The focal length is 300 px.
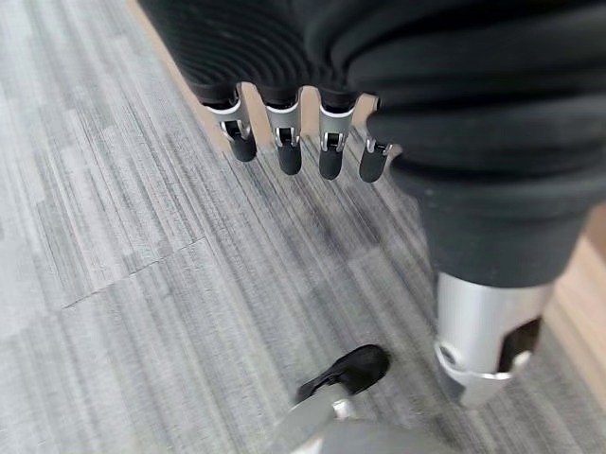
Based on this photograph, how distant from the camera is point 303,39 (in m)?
0.061

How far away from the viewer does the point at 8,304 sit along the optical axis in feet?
2.003

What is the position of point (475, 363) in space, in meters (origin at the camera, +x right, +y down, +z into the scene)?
(0.042, 0.030, 0.074)

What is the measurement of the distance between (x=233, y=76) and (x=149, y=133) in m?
0.743

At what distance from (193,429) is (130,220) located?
44.3cm

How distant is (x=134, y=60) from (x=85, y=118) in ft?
0.639

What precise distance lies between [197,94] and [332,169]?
0.353ft

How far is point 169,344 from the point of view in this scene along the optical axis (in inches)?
22.83

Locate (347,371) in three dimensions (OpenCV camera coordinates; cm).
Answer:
(7.1, 23.3, 53.6)

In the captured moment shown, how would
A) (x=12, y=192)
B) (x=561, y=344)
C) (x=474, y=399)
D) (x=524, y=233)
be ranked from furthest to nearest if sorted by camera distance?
(x=12, y=192) > (x=561, y=344) > (x=474, y=399) > (x=524, y=233)

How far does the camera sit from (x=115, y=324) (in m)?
0.592

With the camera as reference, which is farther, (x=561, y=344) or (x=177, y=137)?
(x=177, y=137)

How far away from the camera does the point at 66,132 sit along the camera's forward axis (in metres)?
0.709

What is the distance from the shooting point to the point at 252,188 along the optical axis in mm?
652

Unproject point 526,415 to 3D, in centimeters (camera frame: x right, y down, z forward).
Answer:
(38.7, 30.6, 52.1)

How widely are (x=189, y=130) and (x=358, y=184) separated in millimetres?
415

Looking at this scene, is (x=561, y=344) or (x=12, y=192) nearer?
(x=561, y=344)

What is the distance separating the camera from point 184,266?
61.7cm

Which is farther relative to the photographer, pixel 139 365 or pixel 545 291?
pixel 139 365

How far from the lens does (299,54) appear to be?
6.7cm

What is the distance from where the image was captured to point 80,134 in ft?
2.315

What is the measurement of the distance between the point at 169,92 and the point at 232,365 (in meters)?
0.654

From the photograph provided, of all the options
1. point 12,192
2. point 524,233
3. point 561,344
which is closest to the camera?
point 524,233
